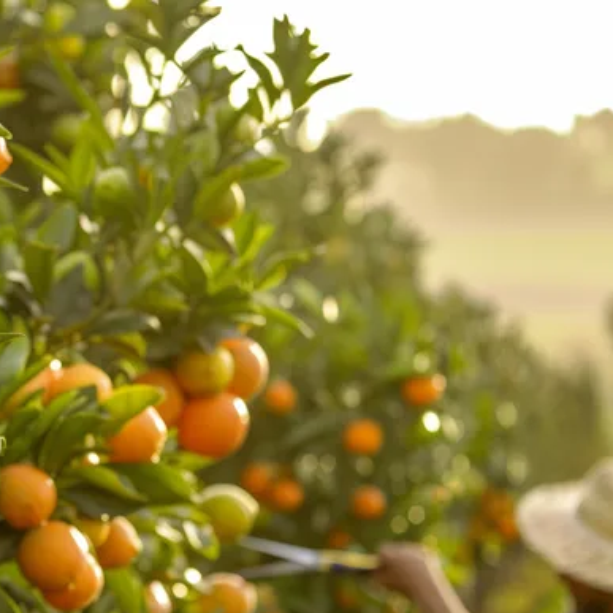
Q1. Can you tell how far the pruning shears is from the camera?
A1. It's roughly 315 cm from the lens.

Q2. Camera-to-spot at pixel 596,591 range?
A2. The depth is 318 cm.

Q3. The spot at pixel 417,471 nearer to the lens than the spot at pixel 45,322? (Y/N)
A3. N

Q4. What's the depth to the spot at pixel 311,509?
A4. Estimated at 358 cm.

Q5. Please estimate how far the spot at pixel 596,591 lies from the pruning shears at 304,559.
A5. approx 50 cm

